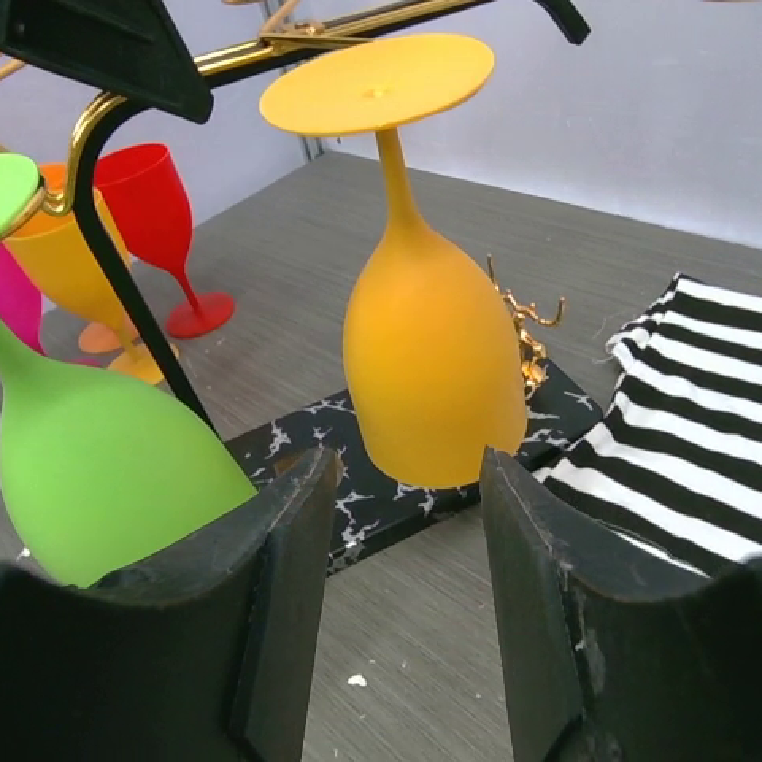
The axial distance from the jaws to the stem at (8,356) is 52 mm.
The off-center distance of the stem at (8,356) from the gripper centerline is 127 mm to the left.
